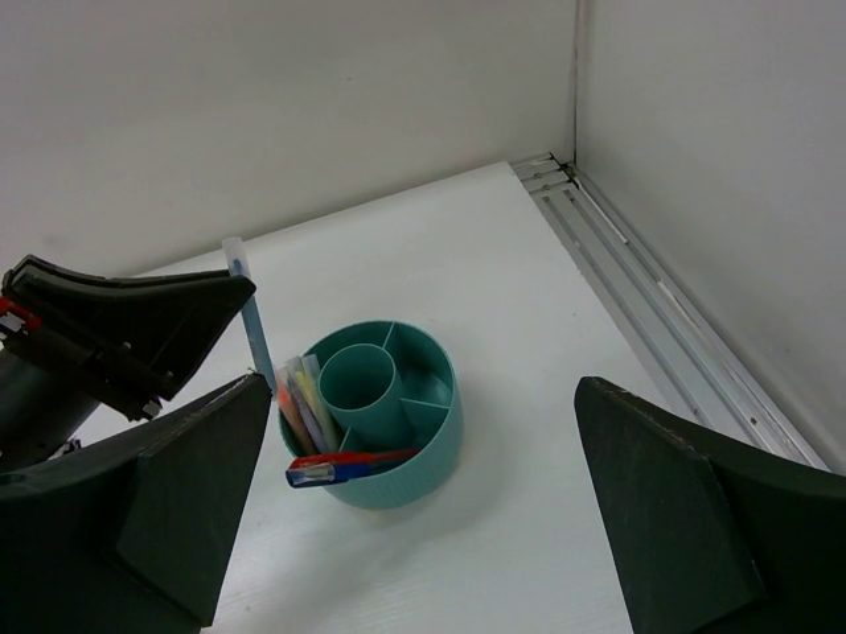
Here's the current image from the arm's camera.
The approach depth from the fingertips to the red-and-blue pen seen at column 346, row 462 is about 0.084 m.
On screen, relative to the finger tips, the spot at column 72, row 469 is lower.
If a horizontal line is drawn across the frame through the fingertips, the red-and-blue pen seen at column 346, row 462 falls below it.
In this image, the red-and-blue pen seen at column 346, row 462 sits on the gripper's left.
